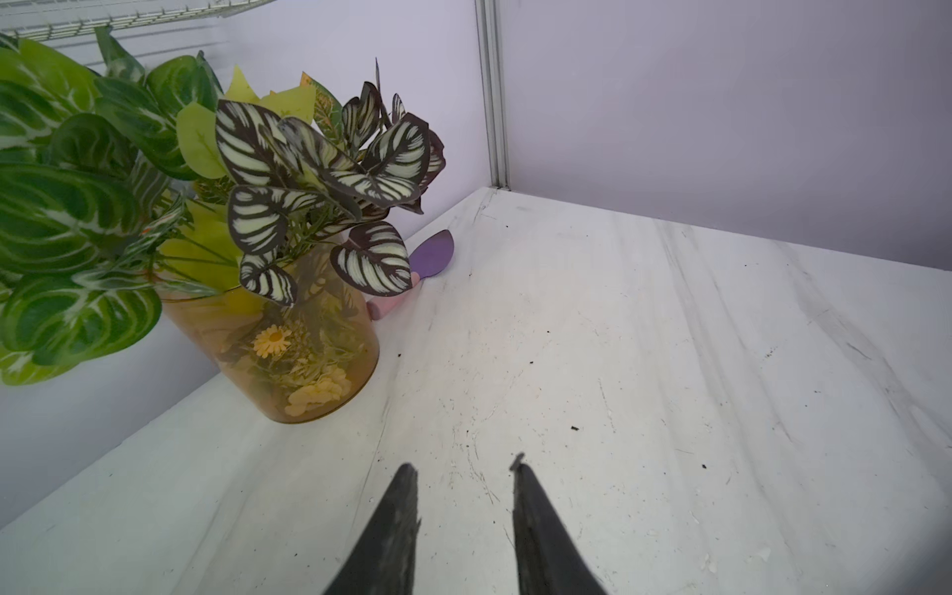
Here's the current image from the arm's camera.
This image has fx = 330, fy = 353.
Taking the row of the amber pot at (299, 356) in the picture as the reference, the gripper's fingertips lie below it.
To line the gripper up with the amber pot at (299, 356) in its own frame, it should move 152 millimetres to the left and 95 millimetres down.
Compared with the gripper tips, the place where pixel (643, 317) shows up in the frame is higher.
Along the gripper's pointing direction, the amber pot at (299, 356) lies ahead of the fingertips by 182 millimetres.
